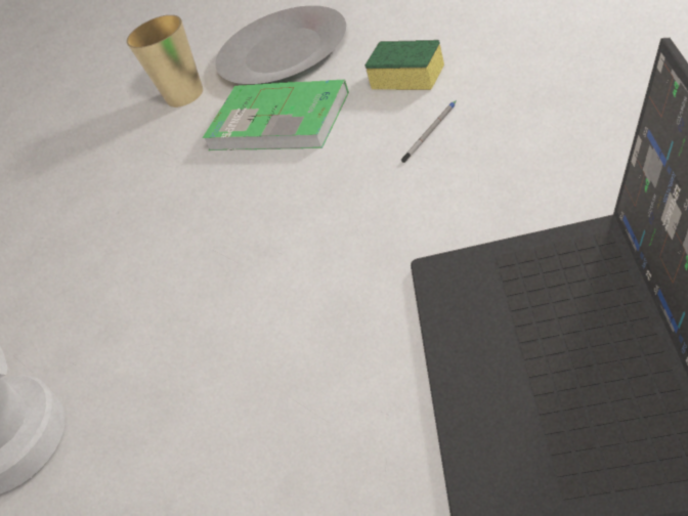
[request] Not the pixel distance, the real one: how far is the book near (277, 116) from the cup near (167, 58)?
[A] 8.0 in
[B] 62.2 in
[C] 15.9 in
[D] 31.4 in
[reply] A
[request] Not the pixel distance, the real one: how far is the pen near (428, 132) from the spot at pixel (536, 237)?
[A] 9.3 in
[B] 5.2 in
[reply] A
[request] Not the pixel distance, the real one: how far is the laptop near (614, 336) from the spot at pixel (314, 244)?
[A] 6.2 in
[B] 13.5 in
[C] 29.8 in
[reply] B
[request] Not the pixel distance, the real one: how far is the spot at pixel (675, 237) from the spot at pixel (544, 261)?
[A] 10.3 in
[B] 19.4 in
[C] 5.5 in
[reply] C
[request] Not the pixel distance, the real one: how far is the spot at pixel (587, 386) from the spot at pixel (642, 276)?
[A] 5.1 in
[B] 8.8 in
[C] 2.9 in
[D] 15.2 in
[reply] A
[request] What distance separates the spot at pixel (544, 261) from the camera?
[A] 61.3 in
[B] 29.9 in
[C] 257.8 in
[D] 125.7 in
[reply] B
